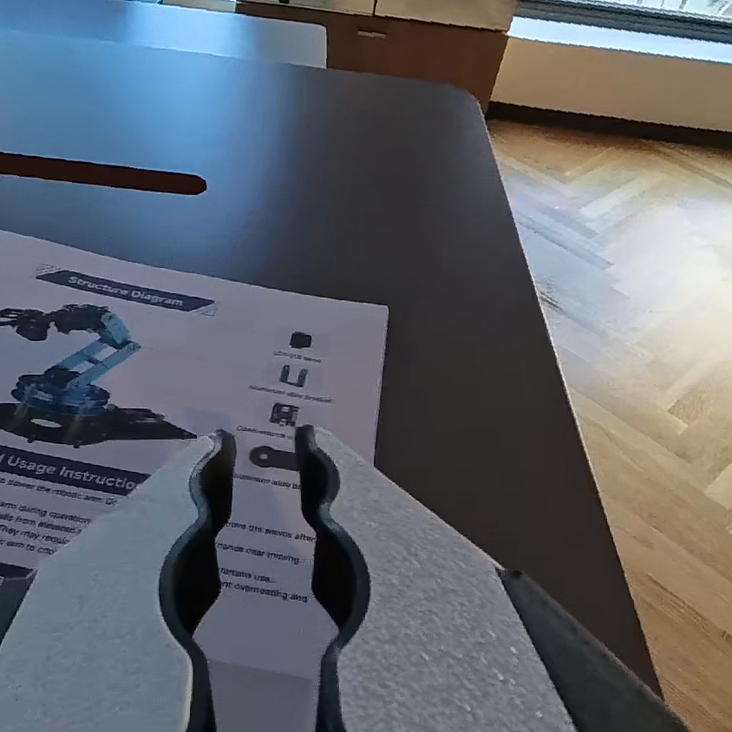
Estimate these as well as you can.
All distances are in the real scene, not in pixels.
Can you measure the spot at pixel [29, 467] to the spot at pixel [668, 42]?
It comes to 145.1 inches.
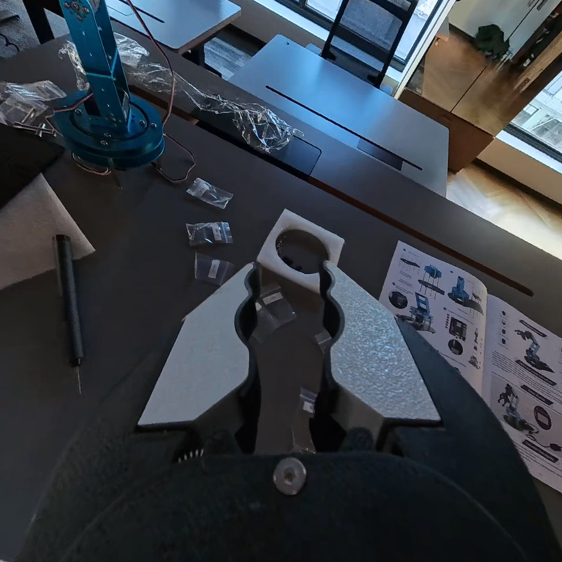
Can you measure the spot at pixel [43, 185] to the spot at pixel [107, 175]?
It comes to 3.0 inches.
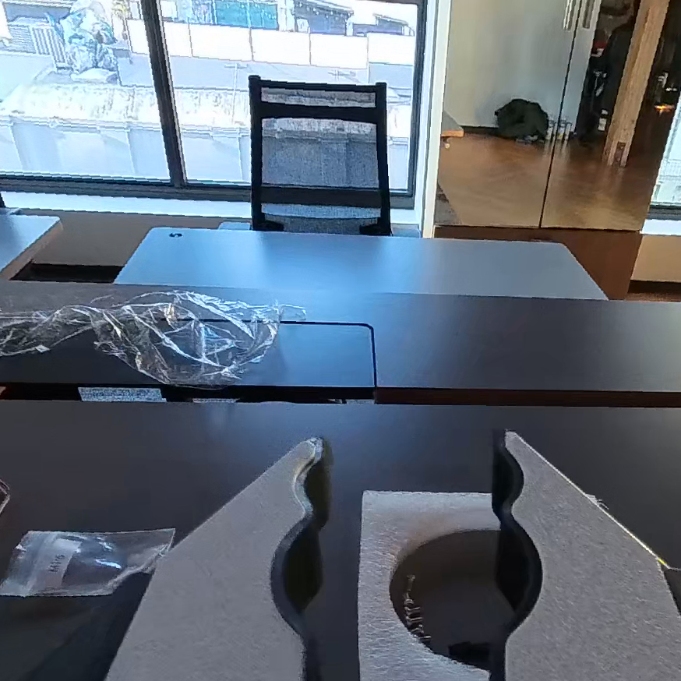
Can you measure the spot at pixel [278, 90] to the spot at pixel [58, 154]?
It comes to 65.8 inches.
